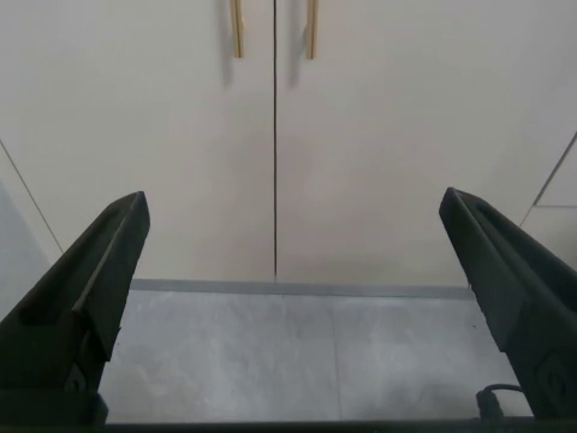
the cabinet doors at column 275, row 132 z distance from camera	523 mm
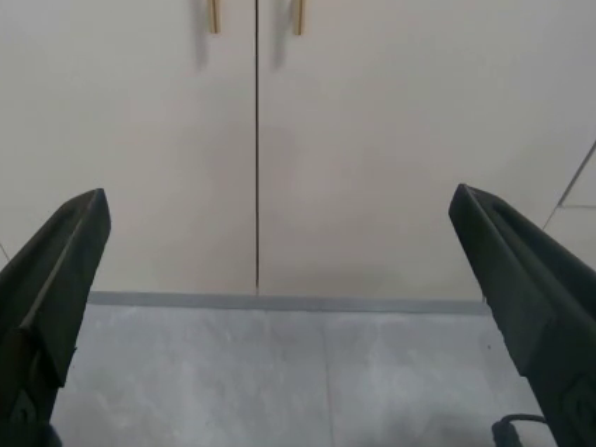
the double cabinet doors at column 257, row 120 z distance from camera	520 mm
